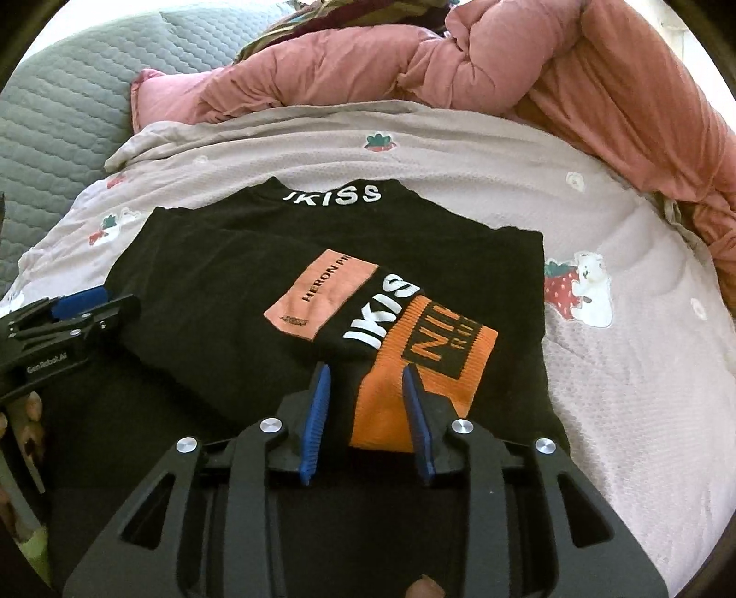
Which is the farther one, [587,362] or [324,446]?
[587,362]

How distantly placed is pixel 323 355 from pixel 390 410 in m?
0.04

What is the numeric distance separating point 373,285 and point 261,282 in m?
0.07

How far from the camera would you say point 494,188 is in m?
0.27

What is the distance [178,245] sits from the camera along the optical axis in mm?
209

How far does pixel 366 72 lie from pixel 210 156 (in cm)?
30.4

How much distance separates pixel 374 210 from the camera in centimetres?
23.7

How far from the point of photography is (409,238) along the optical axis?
8.46 inches

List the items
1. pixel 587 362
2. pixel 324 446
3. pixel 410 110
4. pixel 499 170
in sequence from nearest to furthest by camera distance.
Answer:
pixel 324 446, pixel 587 362, pixel 499 170, pixel 410 110

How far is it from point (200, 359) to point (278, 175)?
0.792 ft

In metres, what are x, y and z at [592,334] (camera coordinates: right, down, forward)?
(0.166, 0.026, 0.159)

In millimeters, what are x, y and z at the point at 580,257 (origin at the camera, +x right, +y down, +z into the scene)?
(199, -39, 208)

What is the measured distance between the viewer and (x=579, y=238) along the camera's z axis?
0.22 meters

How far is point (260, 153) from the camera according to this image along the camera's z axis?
35.7 centimetres

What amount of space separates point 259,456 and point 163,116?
0.80m

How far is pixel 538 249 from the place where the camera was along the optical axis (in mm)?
193

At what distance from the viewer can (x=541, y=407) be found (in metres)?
0.12

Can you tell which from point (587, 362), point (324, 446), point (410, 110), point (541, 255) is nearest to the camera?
point (324, 446)

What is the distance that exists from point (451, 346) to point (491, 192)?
8.21 inches

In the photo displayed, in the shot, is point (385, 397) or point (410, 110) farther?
point (410, 110)

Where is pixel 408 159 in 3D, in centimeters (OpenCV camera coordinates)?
(4.9, -16.8, 31.0)

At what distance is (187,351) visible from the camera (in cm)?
13.2

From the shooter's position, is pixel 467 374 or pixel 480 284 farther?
pixel 480 284
